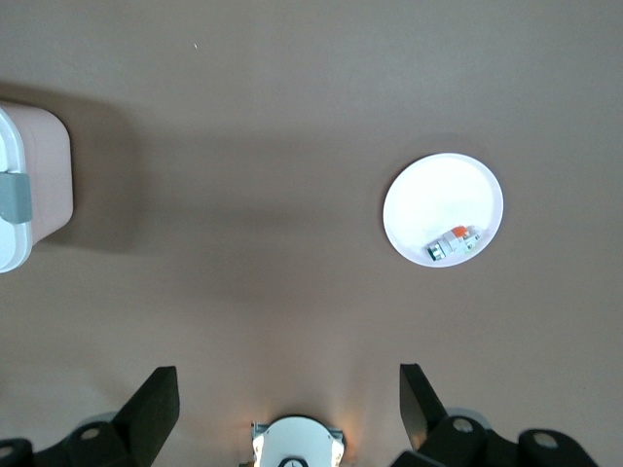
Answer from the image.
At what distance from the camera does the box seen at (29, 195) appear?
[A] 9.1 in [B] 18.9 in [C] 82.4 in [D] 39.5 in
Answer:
B
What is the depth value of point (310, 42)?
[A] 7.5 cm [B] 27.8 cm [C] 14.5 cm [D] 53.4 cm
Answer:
D
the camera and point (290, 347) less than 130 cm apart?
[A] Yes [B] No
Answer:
A
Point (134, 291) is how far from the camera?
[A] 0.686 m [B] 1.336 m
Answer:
A
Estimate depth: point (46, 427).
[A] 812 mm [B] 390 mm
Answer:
A
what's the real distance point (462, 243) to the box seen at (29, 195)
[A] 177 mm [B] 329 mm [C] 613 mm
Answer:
C
